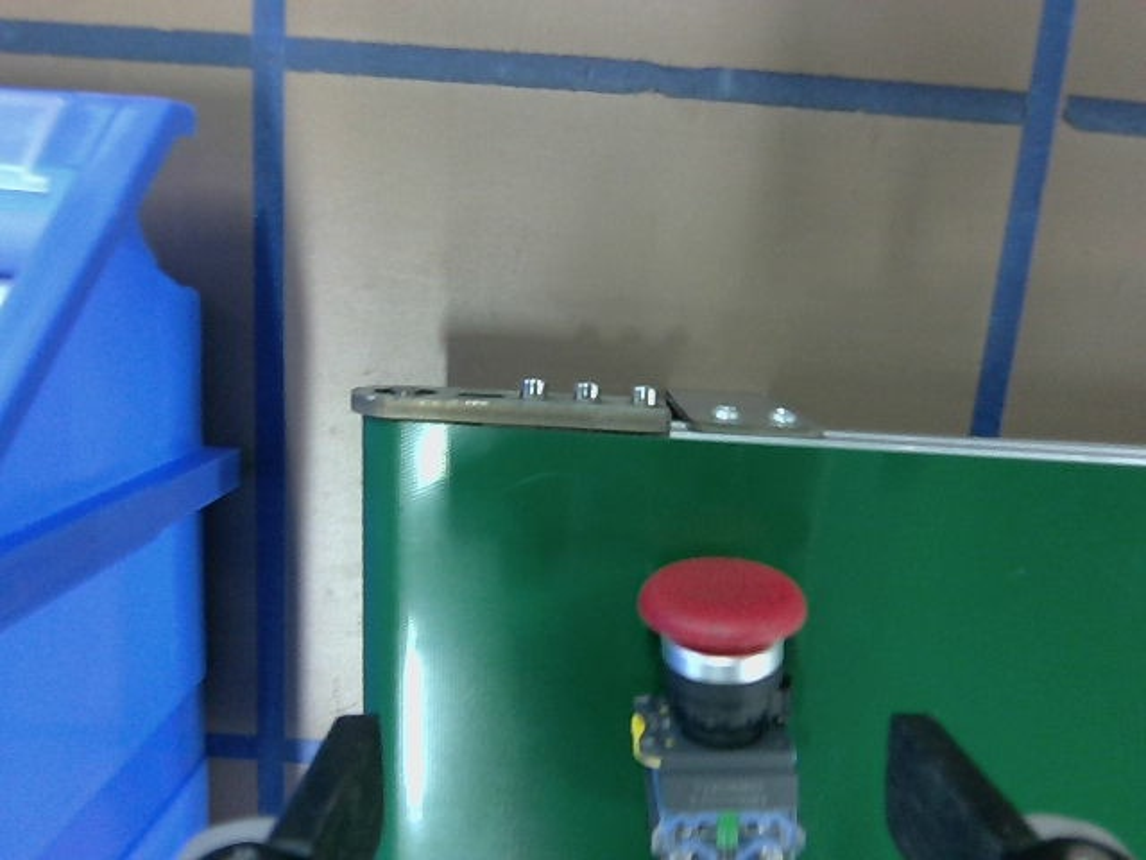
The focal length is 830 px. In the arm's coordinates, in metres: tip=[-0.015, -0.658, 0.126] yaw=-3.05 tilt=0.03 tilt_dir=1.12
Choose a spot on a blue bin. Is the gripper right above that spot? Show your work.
Blue bin: pixel (110, 473)
Spot straight below the gripper: (629, 617)
Gap right in the picture: about -0.135 m
Gap up in the picture: about 0.041 m
Picture right, in the arm's axes = (cos(yaw), sin(yaw)) = (cos(-3.05), sin(-3.05)) = (-0.996, -0.091)
Picture up, in the arm's axes = (-sin(yaw), cos(yaw)) = (0.091, -0.996)
Move = gap right * picture right + gap up * picture up = -0.135 * (-0.996, -0.091) + 0.041 * (0.091, -0.996) = (0.138, -0.029) m
New position = tip + move = (-0.015, -0.658) + (0.138, -0.029) = (0.123, -0.687) m
Length of the move = sqrt(0.138^2 + (-0.029)^2) = 0.141 m
Lined up (within 0.02 m)? 0.141 >= 0.02, so no
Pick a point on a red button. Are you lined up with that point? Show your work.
Red button: pixel (729, 608)
Spot straight below the gripper: (629, 617)
Gap right in the picture: about 0.026 m
Gap up in the picture: about 0.006 m
Picture right, in the arm's axes = (cos(yaw), sin(yaw)) = (cos(-3.05), sin(-3.05)) = (-0.996, -0.091)
Picture up, in the arm's axes = (-sin(yaw), cos(yaw)) = (0.091, -0.996)
Move = gap right * picture right + gap up * picture up = 0.026 * (-0.996, -0.091) + 0.006 * (0.091, -0.996) = (-0.025, -0.008) m
New position = tip + move = (-0.015, -0.658) + (-0.025, -0.008) = (-0.040, -0.666) m
Length of the move = sqrt((-0.025)^2 + (-0.008)^2) = 0.026 m
Lined up (within 0.02 m)? 0.026 >= 0.02, so no
